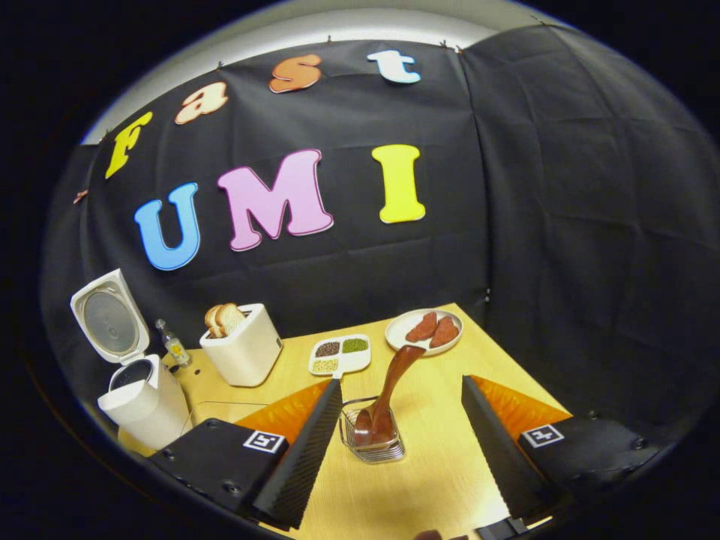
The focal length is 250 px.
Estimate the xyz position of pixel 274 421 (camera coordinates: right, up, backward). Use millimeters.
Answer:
(-45, -81, -88)

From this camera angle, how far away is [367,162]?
27.44 inches

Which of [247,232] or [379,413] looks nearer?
[379,413]

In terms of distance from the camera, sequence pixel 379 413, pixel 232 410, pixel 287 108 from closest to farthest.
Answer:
pixel 379 413
pixel 232 410
pixel 287 108

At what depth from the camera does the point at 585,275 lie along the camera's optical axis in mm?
458

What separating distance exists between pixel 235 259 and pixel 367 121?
2.228ft

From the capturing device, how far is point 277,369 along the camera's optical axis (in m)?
0.551

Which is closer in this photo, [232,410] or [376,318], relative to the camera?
[232,410]

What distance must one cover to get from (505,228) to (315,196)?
25.53 inches

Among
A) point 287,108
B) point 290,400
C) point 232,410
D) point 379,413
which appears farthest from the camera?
point 287,108

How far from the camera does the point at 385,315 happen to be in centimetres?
81.7

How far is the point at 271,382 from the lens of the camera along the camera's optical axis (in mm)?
501

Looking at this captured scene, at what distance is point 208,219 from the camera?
693mm

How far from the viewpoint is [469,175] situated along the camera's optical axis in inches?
28.78

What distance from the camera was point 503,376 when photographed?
341mm

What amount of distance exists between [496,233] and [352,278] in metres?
0.542

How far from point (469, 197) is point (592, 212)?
17.20 inches

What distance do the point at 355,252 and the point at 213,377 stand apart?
63.3 cm

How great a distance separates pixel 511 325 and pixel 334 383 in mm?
877

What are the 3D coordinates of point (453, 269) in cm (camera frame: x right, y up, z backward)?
(33.0, 0.2, -80.5)

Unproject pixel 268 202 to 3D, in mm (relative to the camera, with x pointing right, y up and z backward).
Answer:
(-299, 242, -701)

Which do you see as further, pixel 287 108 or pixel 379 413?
pixel 287 108

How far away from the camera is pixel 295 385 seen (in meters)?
0.476
